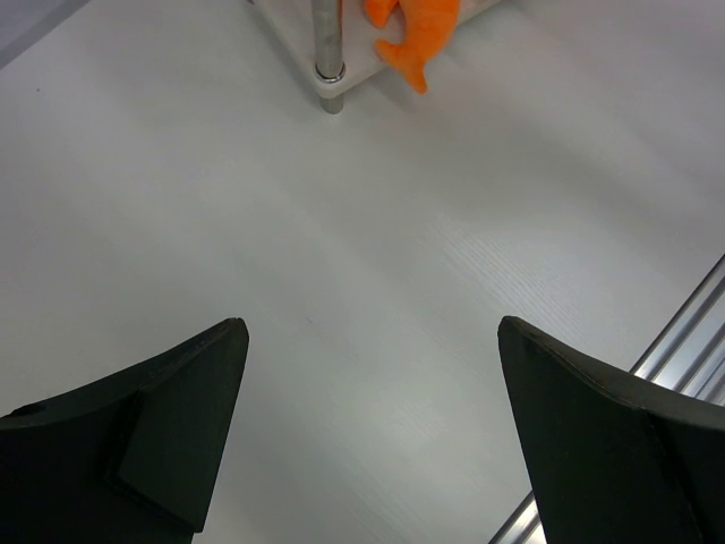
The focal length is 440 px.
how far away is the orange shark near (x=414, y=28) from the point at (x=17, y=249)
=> 44.4 cm
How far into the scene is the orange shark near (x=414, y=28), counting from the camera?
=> 40.3 cm
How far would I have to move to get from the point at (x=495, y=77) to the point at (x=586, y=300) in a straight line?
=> 26.7 cm
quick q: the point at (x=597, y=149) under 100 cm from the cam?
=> yes
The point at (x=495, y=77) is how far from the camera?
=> 49.8 cm
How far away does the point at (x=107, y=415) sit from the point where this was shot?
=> 7.3 cm
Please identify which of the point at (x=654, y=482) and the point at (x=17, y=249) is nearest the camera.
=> the point at (x=654, y=482)
